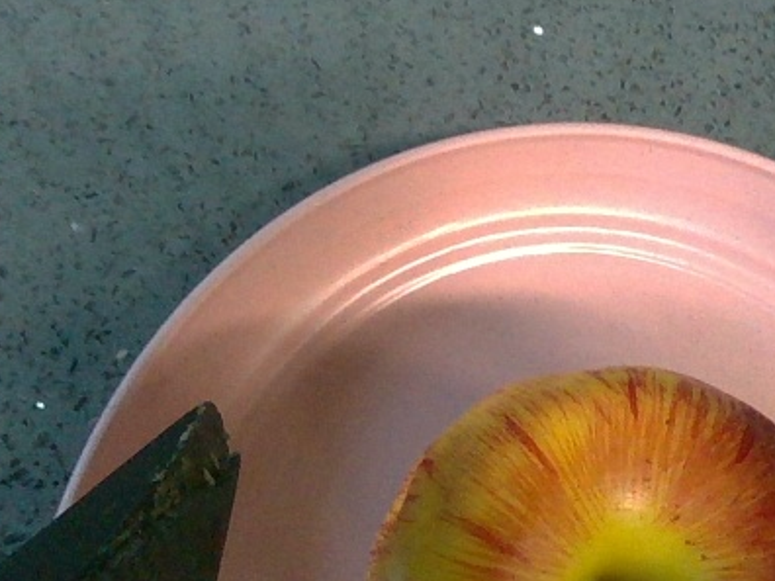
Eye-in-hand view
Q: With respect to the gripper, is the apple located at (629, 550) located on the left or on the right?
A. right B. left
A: A
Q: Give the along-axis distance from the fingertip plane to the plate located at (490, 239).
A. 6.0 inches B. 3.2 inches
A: B
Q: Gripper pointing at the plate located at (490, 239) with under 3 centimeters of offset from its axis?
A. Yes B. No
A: A
